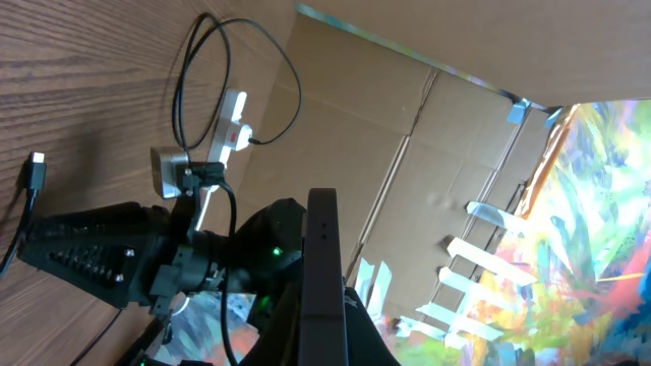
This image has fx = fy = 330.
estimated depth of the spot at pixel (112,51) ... 28.5cm
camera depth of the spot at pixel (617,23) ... 48.8cm
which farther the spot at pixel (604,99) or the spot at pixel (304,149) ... the spot at pixel (304,149)
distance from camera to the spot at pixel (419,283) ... 113.8cm
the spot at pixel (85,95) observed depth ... 27.4cm
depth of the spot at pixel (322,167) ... 105.6cm
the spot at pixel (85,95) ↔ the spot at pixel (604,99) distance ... 100.4cm
